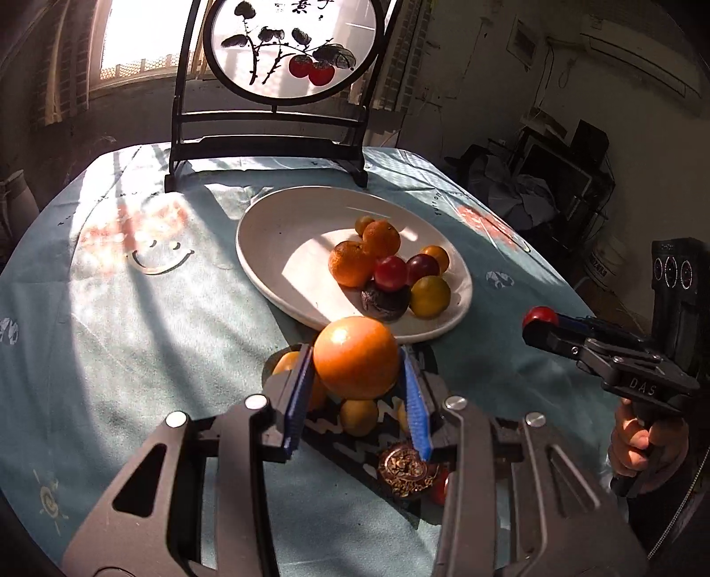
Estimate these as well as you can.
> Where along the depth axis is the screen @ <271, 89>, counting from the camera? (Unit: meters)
I'd estimate 0.366 m.
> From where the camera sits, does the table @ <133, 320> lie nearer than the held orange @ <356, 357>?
no
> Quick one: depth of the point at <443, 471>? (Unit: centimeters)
About 13.5 cm.
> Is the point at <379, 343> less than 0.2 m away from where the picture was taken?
yes
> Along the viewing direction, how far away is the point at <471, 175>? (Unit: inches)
43.3 in, roughly.
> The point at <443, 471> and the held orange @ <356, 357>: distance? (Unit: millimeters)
My estimate is 112 mm.
